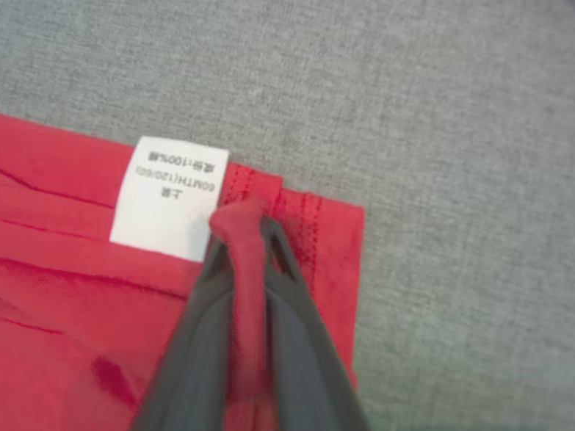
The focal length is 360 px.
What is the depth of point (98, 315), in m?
0.098
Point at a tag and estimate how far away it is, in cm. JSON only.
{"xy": [172, 196], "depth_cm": 9.9}
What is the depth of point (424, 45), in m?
0.110
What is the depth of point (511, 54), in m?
0.109
